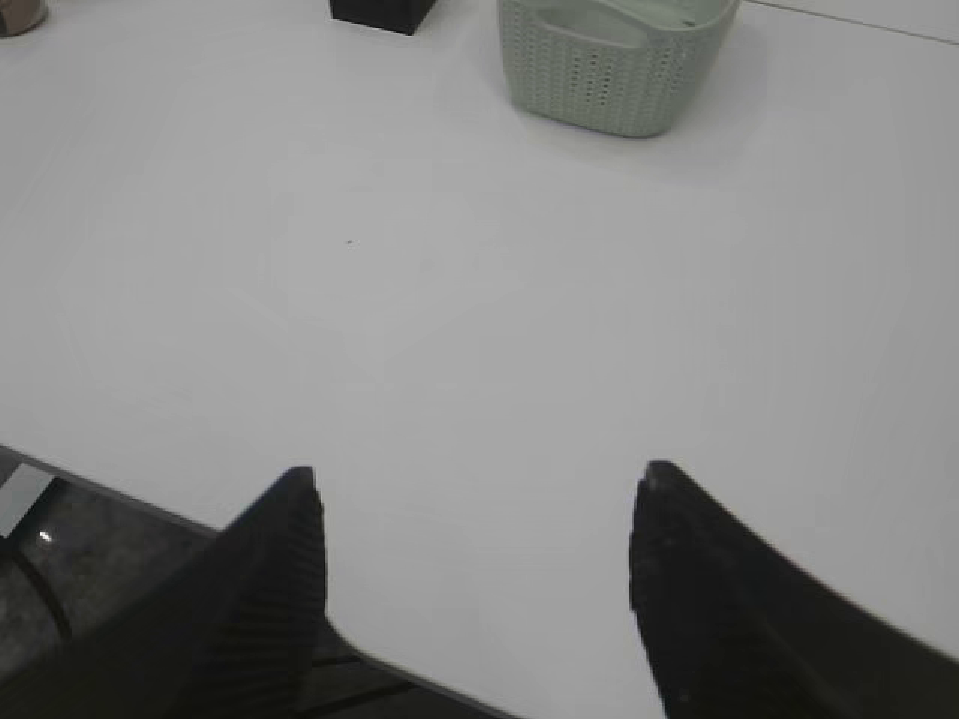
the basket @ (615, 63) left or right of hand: Right
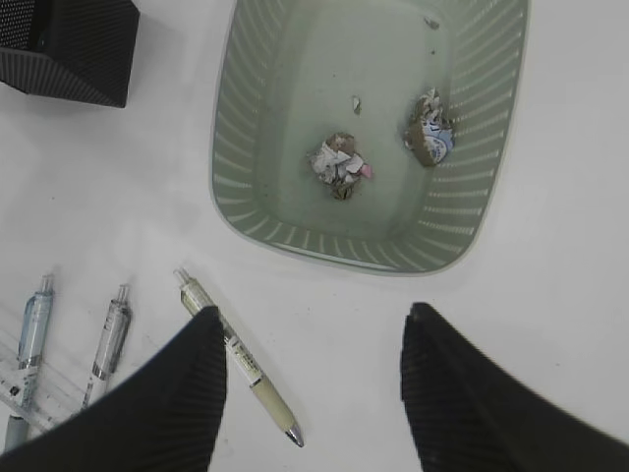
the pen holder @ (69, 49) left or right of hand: Left
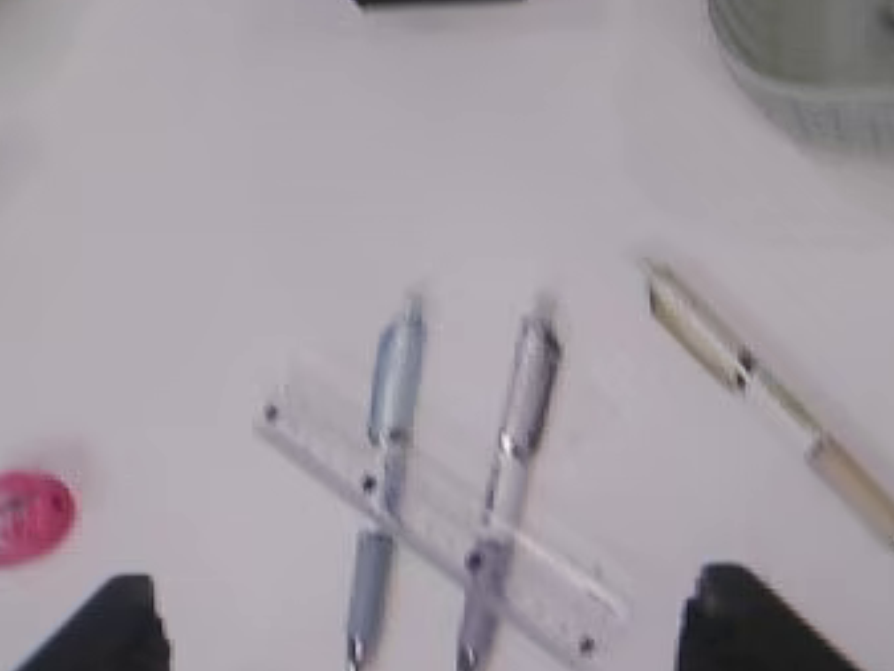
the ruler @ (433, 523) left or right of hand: Right
